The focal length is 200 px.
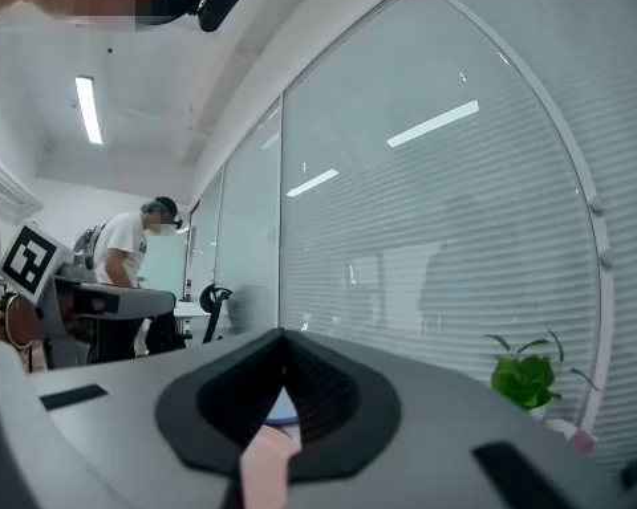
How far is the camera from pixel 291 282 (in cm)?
91.7

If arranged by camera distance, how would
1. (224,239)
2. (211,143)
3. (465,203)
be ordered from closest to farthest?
1. (465,203)
2. (224,239)
3. (211,143)

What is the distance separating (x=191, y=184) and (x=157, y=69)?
2140mm

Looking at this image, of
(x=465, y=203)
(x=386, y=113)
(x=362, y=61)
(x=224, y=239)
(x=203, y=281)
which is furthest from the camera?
(x=203, y=281)

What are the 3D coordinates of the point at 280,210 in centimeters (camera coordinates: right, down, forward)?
(-19.8, -23.4, 102.2)

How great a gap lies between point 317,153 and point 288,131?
13.96 inches

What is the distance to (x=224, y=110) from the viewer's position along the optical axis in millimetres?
2198

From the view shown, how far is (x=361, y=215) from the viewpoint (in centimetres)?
68.2

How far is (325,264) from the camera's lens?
2.570 feet

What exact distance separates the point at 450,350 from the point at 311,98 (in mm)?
1246

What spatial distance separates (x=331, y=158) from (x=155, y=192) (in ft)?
11.562

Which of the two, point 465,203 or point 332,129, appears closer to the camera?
point 465,203

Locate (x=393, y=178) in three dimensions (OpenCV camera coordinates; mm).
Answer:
(244, -238, 600)

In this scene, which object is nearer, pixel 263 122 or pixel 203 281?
pixel 263 122

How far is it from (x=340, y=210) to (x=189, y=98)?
2.829 metres

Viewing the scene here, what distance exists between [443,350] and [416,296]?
0.163m

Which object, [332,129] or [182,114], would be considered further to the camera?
[182,114]

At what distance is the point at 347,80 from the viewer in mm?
736

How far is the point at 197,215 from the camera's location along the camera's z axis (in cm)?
266.5

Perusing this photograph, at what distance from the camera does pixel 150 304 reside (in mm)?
160

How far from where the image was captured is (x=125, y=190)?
7.638ft

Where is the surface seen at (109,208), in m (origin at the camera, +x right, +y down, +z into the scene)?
(-3.324, -0.662, 2.140)

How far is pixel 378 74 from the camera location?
0.617 m
